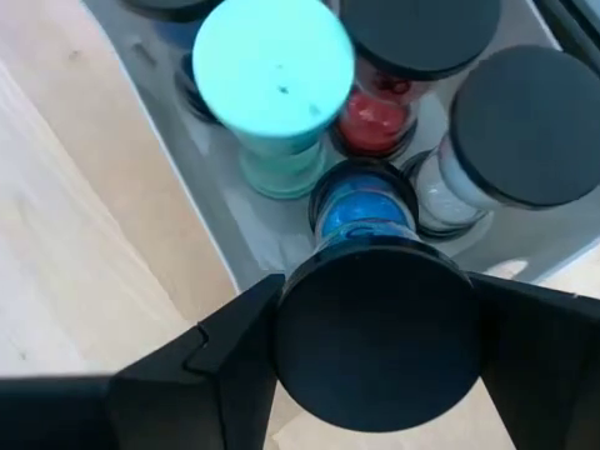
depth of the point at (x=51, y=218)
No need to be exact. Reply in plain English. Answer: Seen from the camera, the point at (x=51, y=218) lies at a depth of 210 millimetres.
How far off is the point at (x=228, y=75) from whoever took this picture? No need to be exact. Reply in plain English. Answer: From the lens, the point at (x=228, y=75) is about 114 millimetres away.
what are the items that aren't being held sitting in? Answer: they're sitting in a light grey tray or bin.
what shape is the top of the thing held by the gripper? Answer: round, like a flat disc
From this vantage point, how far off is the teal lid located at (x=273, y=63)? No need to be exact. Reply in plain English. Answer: Measured from the camera, the teal lid located at (x=273, y=63) is 114 millimetres away.
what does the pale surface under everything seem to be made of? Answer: light wood
